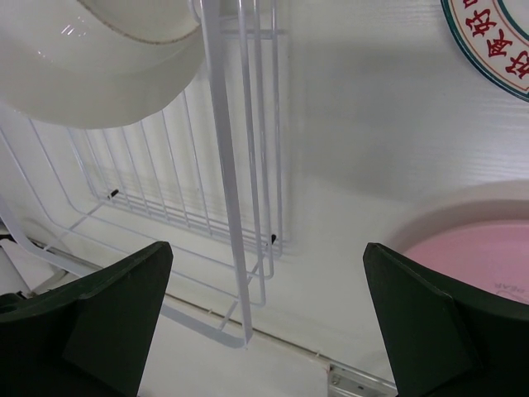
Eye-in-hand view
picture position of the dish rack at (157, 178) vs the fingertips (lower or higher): higher
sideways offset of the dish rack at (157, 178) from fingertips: left: 4.9 in
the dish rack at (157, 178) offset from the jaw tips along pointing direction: 7.1 in
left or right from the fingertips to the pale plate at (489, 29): right
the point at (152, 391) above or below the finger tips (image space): below
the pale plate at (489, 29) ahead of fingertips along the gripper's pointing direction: 3.7 in
